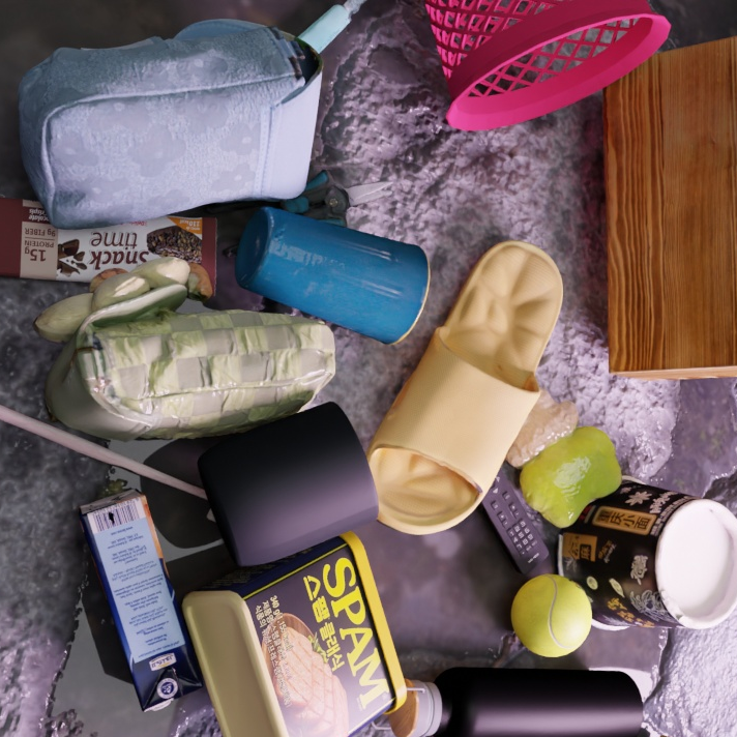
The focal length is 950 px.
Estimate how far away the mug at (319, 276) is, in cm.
68.0
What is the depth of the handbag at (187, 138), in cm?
61.9
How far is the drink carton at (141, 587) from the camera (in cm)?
60.6
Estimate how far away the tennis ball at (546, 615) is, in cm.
77.2
